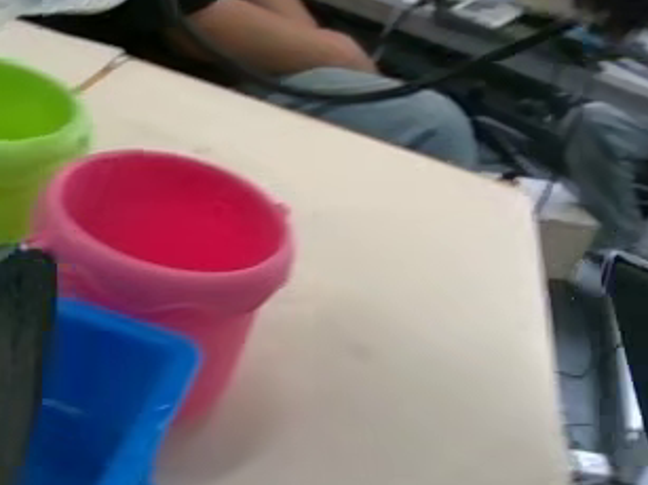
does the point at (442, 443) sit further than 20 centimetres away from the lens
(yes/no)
Yes
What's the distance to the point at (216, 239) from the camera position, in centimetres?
38.3
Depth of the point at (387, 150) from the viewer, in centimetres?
69.6
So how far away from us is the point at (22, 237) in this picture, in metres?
0.383
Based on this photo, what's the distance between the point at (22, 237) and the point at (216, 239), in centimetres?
9.1
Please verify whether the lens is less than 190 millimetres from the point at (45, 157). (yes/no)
No
